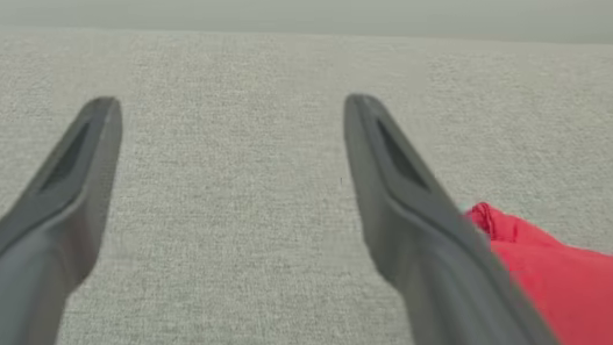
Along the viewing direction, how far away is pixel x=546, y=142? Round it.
0.39 meters
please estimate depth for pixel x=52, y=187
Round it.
0.08 meters
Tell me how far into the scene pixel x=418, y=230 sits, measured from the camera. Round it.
0.08 meters
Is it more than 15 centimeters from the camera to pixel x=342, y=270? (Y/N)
Y
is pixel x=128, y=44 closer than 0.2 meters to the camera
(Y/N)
N
